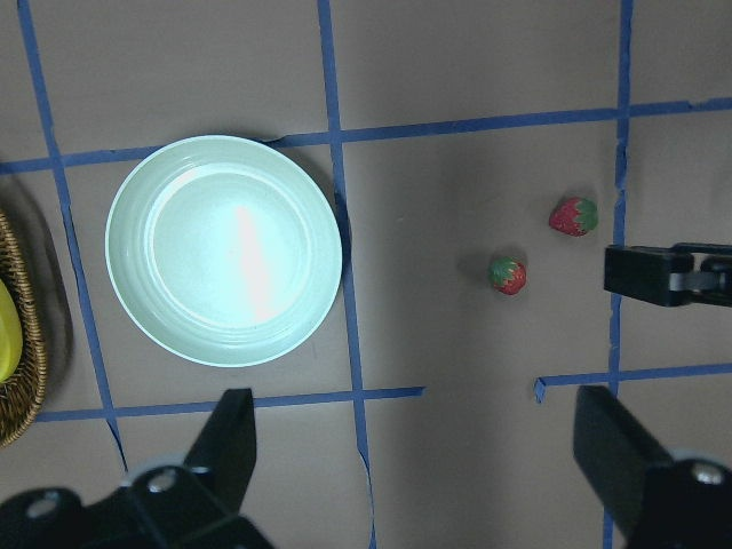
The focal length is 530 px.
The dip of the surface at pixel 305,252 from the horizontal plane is 14 degrees.
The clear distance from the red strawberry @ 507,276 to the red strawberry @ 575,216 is 4.0 cm.
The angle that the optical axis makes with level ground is 76 degrees.
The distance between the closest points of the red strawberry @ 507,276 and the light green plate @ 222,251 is 12.7 cm.
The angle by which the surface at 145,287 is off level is 26 degrees.
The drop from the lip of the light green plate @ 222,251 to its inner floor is 1.7 cm.
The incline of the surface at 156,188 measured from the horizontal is 22 degrees.
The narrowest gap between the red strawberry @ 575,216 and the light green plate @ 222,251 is 17.9 cm.
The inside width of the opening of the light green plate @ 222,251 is 18.7 cm.
